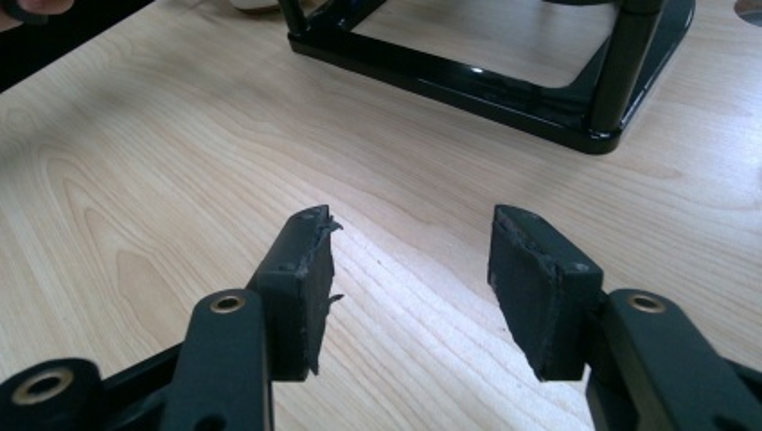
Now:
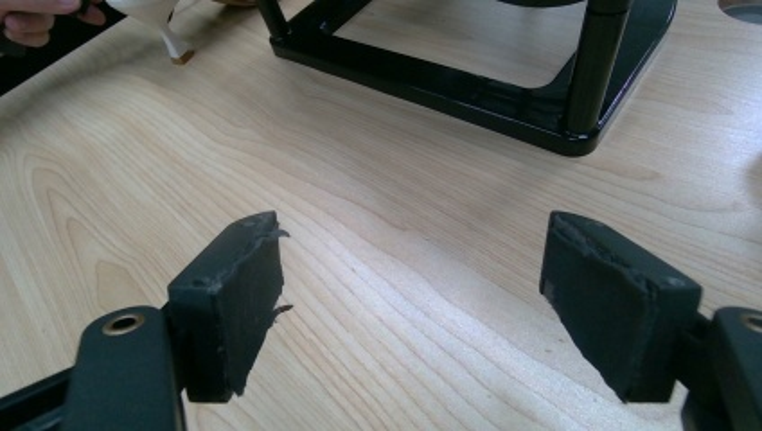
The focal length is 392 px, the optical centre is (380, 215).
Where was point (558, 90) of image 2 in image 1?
[581, 90]
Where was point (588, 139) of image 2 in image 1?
[610, 138]
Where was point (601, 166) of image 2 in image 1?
[623, 164]
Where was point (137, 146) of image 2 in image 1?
[154, 138]
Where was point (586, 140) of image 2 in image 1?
[608, 139]
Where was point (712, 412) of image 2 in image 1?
on the gripper
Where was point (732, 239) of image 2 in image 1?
[756, 237]
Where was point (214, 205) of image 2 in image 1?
[236, 197]
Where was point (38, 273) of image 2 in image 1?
[57, 262]
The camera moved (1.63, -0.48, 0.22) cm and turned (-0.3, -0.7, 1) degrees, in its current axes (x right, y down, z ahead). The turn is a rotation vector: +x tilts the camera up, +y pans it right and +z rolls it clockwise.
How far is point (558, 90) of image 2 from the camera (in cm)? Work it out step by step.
Same point in image 1: (581, 90)
Lens distortion: small
With the camera's turn undone = (581, 90) rotated by (0.3, 0.7, -1) degrees = (585, 83)
Parallax in x = 585 - 558 = 27 px
Pixels from centre = 585 - 380 = 205 px
Depth = (focal length · move right - pixels from centre · move ahead) / parallax = (392 · 1.63 - 205 · 0.22) / 27 = (638.96 - 45.1) / 27 = 593.86 / 27 = 22.0 cm
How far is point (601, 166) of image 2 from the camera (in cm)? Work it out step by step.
Same point in image 1: (623, 164)
Lens distortion: small
With the camera's turn undone = (623, 164) rotated by (0.3, 0.7, -1) degrees = (629, 157)
Parallax in x = 629 - 601 = 28 px
Pixels from centre = 629 - 380 = 249 px
Depth = (focal length · move right - pixels from centre · move ahead) / parallax = (392 · 1.63 - 249 · 0.22) / 28 = (638.96 - 54.78) / 28 = 584.18 / 28 = 20.9 cm
